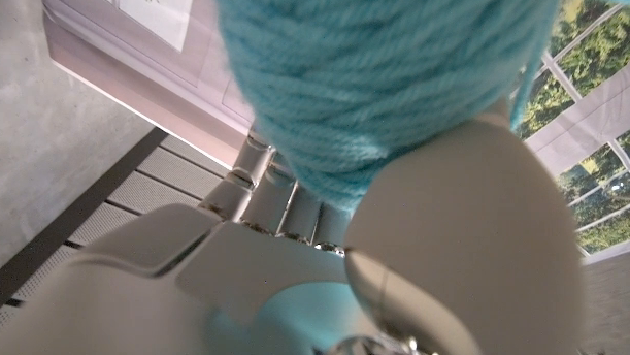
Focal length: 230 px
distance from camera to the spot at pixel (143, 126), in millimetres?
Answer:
I'd say 1246 millimetres.
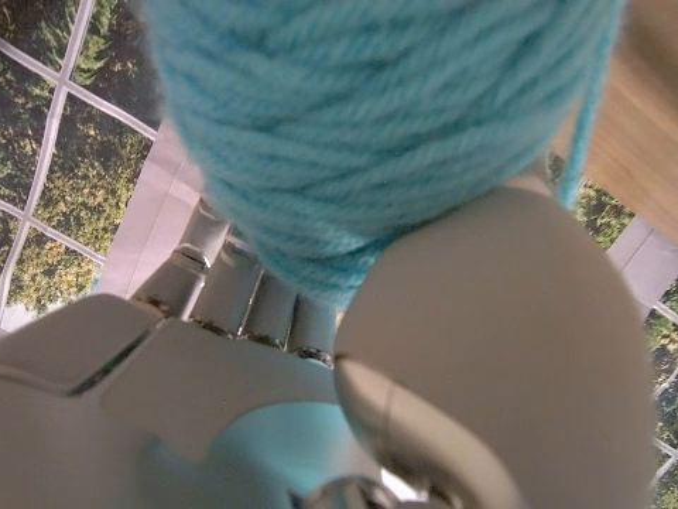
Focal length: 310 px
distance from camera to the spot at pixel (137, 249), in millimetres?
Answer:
I'd say 464 millimetres.
